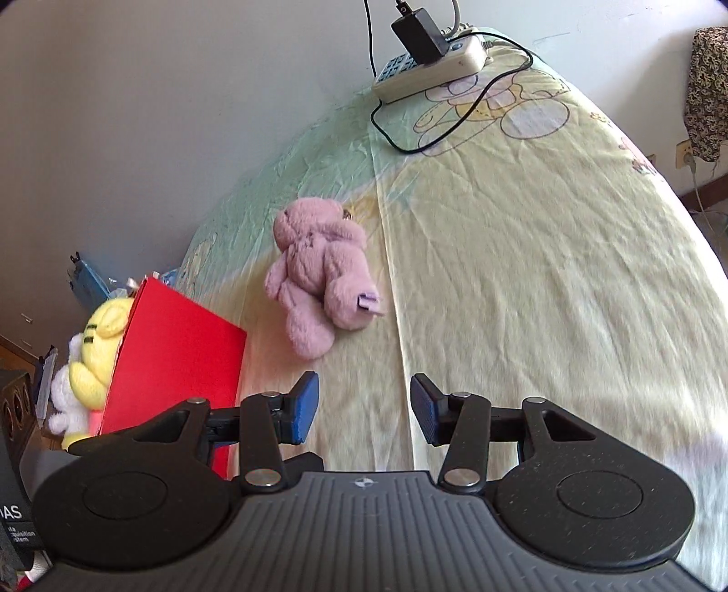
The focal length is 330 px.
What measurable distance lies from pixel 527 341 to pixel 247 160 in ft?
2.104

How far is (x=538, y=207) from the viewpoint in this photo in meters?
0.202

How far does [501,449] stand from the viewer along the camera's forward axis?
13.9cm

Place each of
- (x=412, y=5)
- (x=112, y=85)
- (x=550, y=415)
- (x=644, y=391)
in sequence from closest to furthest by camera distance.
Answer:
(x=550, y=415) → (x=644, y=391) → (x=412, y=5) → (x=112, y=85)

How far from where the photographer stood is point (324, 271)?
26.5cm

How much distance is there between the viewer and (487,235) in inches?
8.67

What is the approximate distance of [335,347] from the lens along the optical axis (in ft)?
0.853

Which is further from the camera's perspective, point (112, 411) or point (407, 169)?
point (407, 169)

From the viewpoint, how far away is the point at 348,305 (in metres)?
0.227

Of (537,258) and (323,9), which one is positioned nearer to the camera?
(537,258)

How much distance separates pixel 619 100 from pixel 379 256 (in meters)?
0.656

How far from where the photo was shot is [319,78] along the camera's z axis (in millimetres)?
498

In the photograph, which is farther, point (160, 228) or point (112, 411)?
point (160, 228)

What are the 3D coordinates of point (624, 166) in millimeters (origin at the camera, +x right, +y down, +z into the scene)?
(174, -87, 167)

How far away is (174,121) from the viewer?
53.3 centimetres

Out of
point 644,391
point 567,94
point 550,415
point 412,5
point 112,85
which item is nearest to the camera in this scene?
point 550,415

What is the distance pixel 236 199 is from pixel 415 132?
1.467 feet

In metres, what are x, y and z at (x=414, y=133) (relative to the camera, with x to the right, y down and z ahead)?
(0.053, -0.179, 0.342)

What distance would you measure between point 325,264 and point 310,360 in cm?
7.9

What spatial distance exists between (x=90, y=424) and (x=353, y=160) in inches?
16.10

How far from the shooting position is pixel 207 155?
1.993ft

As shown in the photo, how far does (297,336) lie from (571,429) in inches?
7.79

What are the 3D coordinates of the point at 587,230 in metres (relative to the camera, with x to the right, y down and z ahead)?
(0.134, -0.040, 0.171)
